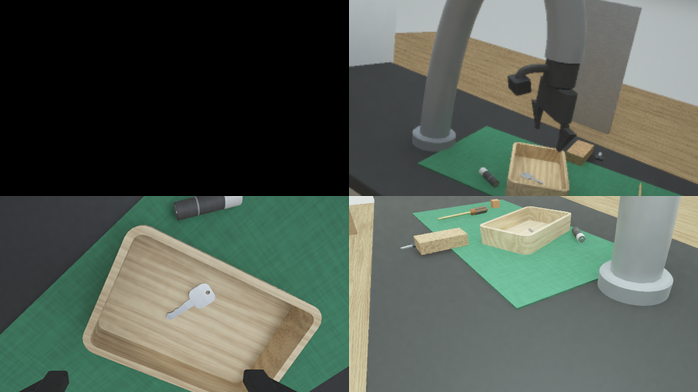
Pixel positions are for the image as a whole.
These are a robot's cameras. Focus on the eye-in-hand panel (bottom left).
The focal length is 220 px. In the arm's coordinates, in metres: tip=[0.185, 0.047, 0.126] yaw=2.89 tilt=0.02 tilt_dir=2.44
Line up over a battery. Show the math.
Battery: pixel (208, 203)
Spot straight below the gripper: (153, 299)
Error right in the picture ~ 0.041 m
Error up in the picture ~ 0.080 m
Picture right, in the arm's axes = (cos(yaw), sin(yaw)) = (cos(2.89), sin(2.89)) = (-0.969, 0.249)
Picture up, in the arm's axes = (-sin(yaw), cos(yaw)) = (-0.249, -0.969)
Move = error right * picture right + error up * picture up = 0.041 * (-0.969, 0.249) + 0.080 * (-0.249, -0.969) = (-0.060, -0.067) m
Goal = tip + move = (0.185, 0.047) + (-0.060, -0.067) = (0.125, -0.020) m
Distance to move = sqrt((-0.060)**2 + (-0.067)**2) = 0.090 m
Lined up to begin with (within 0.02 m)? 0.090 >= 0.02, so no
